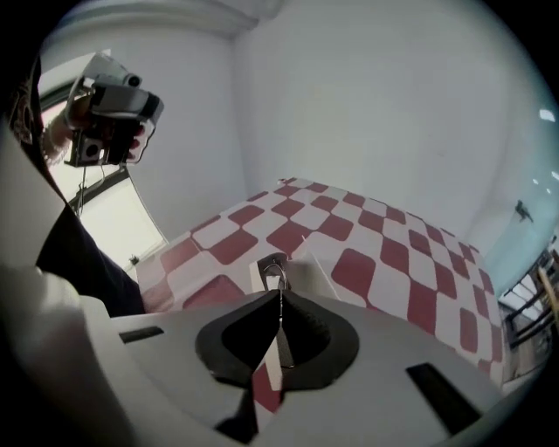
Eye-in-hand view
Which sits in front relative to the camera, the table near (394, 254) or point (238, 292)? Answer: point (238, 292)
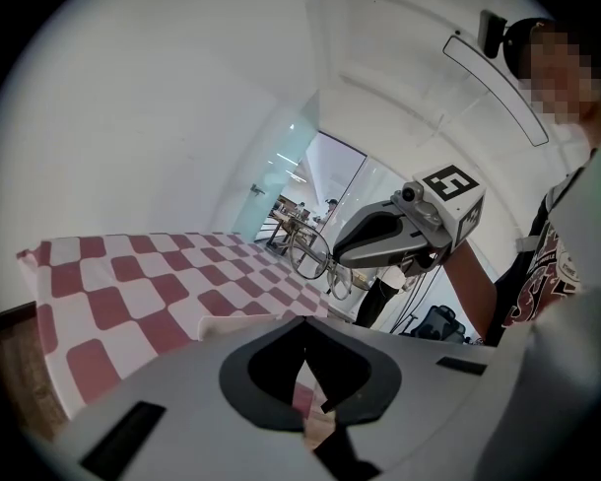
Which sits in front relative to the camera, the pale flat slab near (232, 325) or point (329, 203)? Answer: pale flat slab near (232, 325)
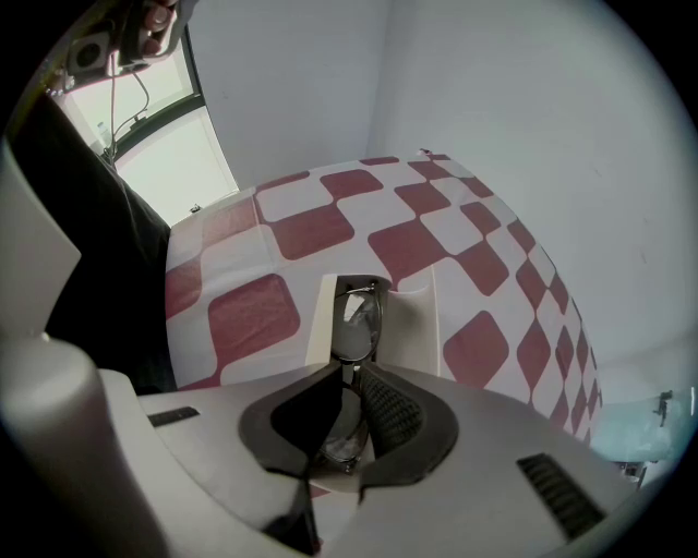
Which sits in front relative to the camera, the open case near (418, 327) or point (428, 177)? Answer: open case near (418, 327)
